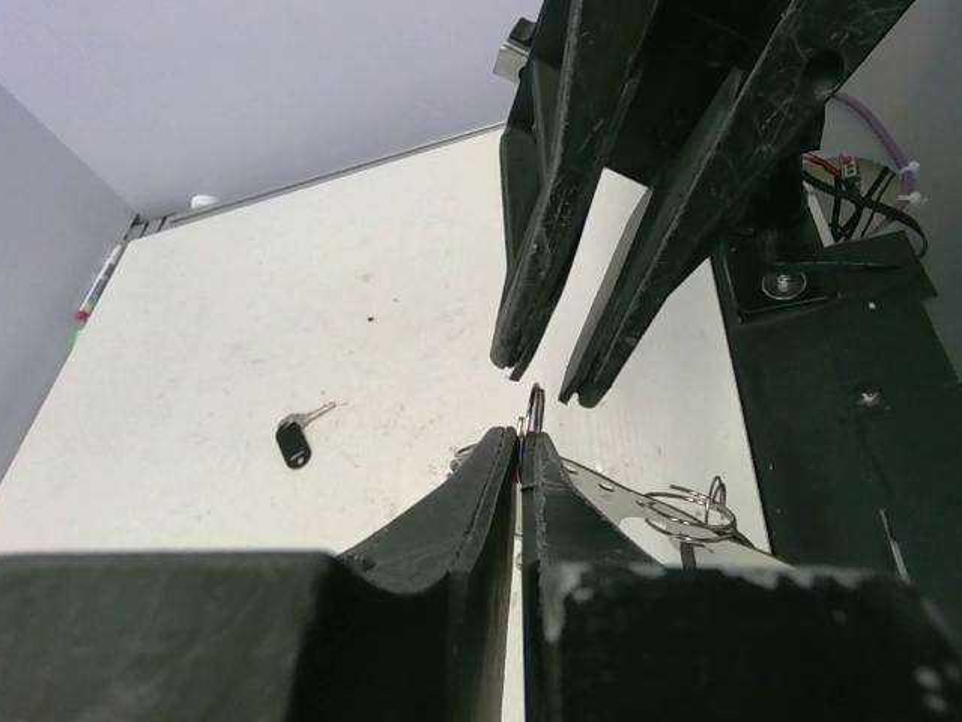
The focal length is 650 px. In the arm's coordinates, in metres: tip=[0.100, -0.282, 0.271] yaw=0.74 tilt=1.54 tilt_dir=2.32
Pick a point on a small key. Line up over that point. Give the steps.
Small key: pixel (292, 442)
Going straight down, the gripper lands at: (683, 683)
Offset right in the picture ≈ -0.296 m
Offset up in the picture ≈ 0.196 m
Picture right, in the arm's axes = (cos(yaw), sin(yaw)) = (cos(0.74), sin(0.74)) = (0.738, 0.674)
Picture up, in the arm's axes = (-sin(yaw), cos(yaw)) = (-0.674, 0.738)
Move = offset right × picture right + offset up × picture up = -0.296 × (0.738, 0.674) + 0.196 × (-0.674, 0.738) = (-0.351, -0.055) m
Target = tip + move = (0.100, -0.282) + (-0.351, -0.055) = (-0.251, -0.337) m
Distance to move = √((-0.351)² + (-0.055)²) = 0.355 m
Lined up already (within 0.02 m)? 0.355 ≥ 0.02, so no
